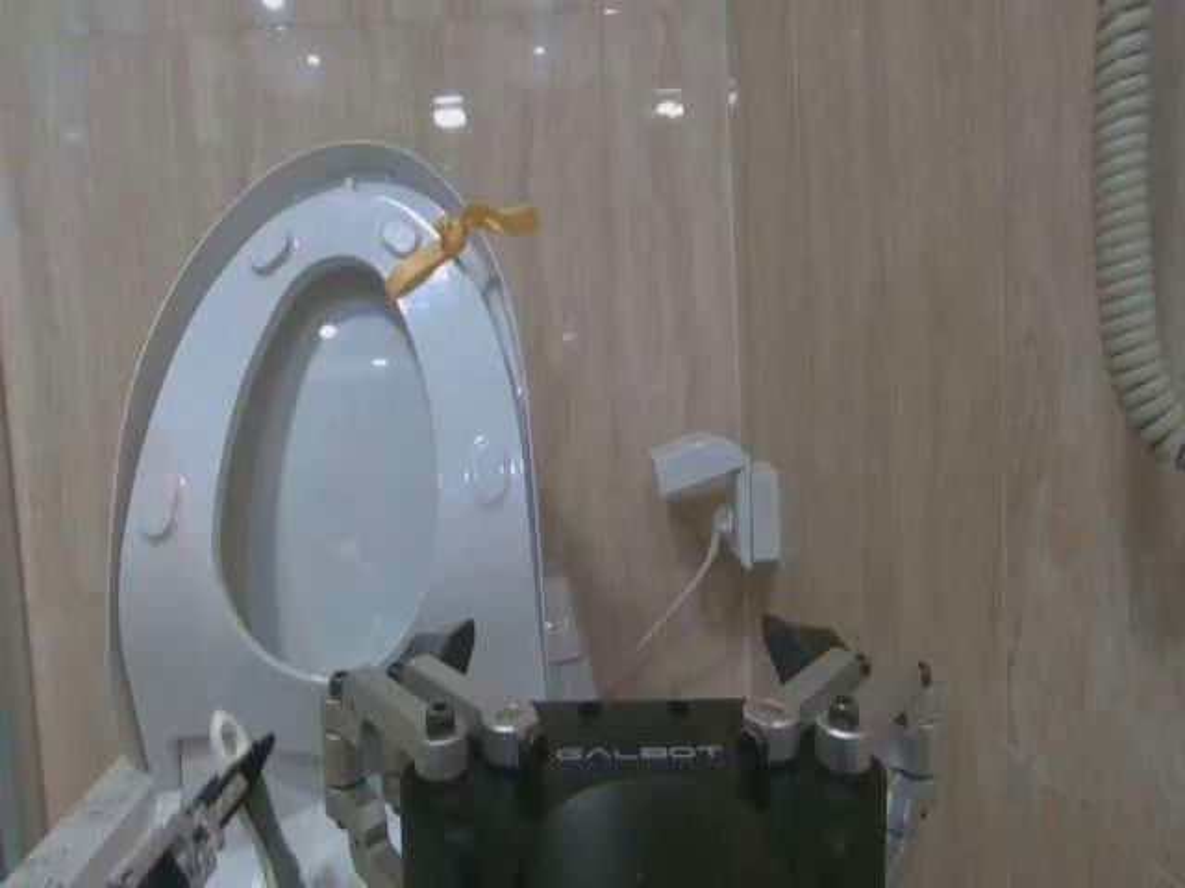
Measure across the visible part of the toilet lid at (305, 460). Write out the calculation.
Real size ≈ 38.1 cm
Opposite edges: (117, 475), (529, 443)
Apparent size = √((529 − 117)² + (475 − 443)²) = 413 px
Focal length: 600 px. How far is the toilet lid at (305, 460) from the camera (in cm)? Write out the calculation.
Depth = focal length × real size ÷ apparent size = 600 × 38.1 ÷ 413 = 55.4 cm
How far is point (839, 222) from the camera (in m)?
0.58
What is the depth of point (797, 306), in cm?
70.3
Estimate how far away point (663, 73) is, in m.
0.86
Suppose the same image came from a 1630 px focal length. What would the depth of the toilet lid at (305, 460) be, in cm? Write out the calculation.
Depth = focal length × real size ÷ apparent size = 1630 × 38.1 ÷ 413 = 150.4 cm
